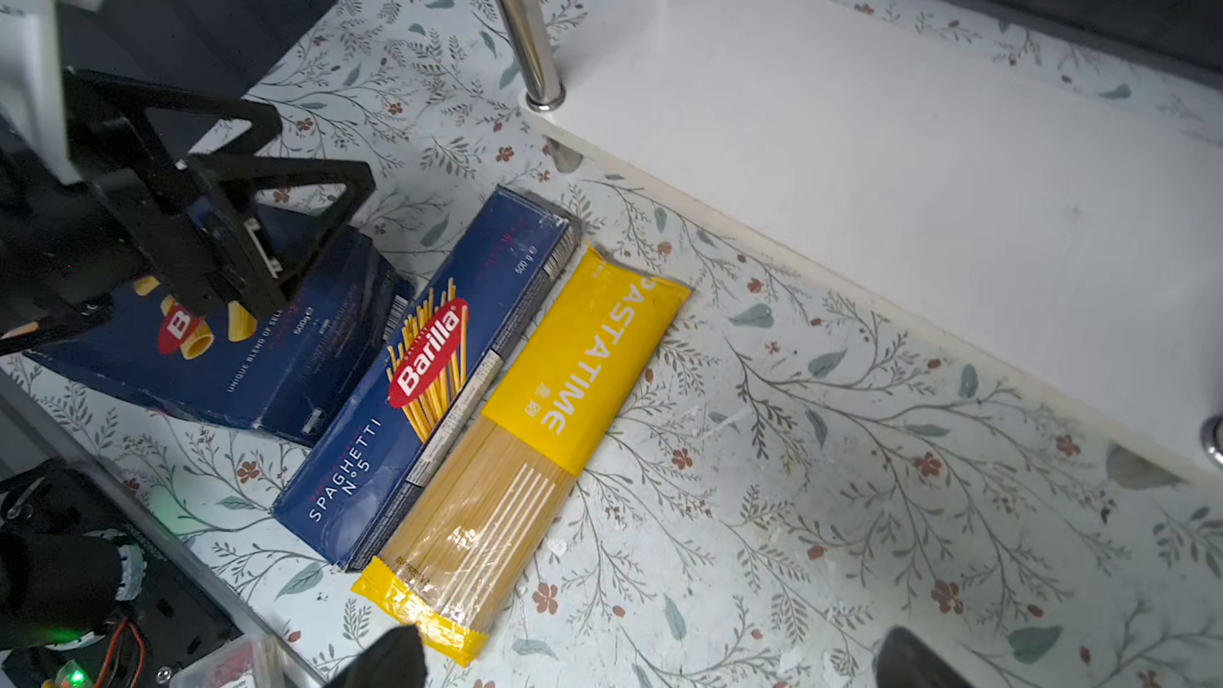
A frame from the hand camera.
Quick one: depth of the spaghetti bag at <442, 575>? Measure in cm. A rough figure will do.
30
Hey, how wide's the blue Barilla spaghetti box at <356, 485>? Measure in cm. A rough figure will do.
8
